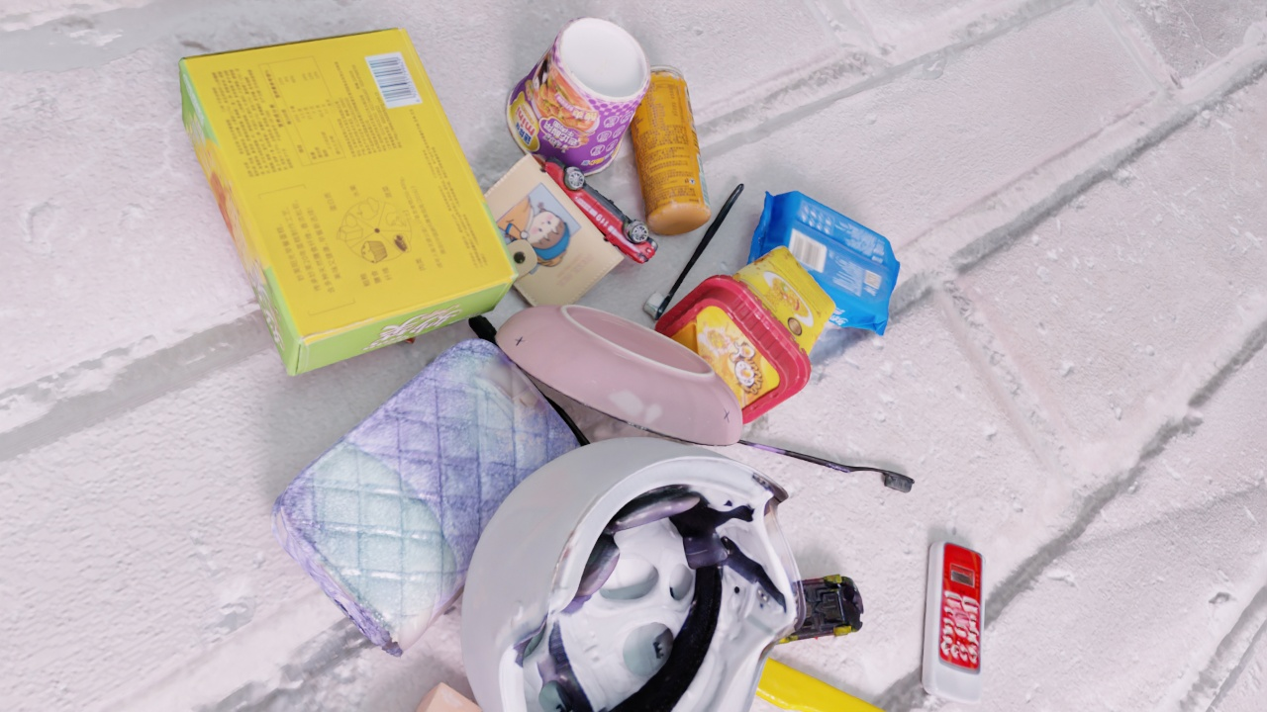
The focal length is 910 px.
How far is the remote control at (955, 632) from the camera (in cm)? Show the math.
Edges: (955, 543), (950, 700)
Real size parallel to the image plane ≈ 13.8 cm
Size in the image = √((955 - 950)² + (700 - 543)²) = 157 px
Distance from the camera = focal length × real size / size in the image = 910 × 13.8 / 157 = 80.0 cm
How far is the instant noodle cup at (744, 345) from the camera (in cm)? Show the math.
Edges: (713, 369), (815, 280)
Real size parallel to the image plane ≈ 11.4 cm
Size in the image = √((815 - 713)² + (369 - 280)²) = 135 px
Distance from the camera = focal length × real size / size in the image = 910 × 11.4 / 135 = 76.8 cm
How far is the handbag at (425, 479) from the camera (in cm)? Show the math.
Edges: (324, 591), (538, 390)
Real size parallel to the image plane ≈ 20.2 cm
Size in the image = √((538 - 324)² + (591 - 390)²) = 294 px
Distance from the camera = focal length × real size / size in the image = 910 × 20.2 / 294 = 62.5 cm
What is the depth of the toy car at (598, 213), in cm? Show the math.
Edges: (535, 156), (653, 256)
Real size parallel to the image plane ≈ 13.1 cm
Size in the image = √((653 - 535)² + (256 - 156)²) = 155 px
Distance from the camera = focal length × real size / size in the image = 910 × 13.1 / 155 = 76.9 cm
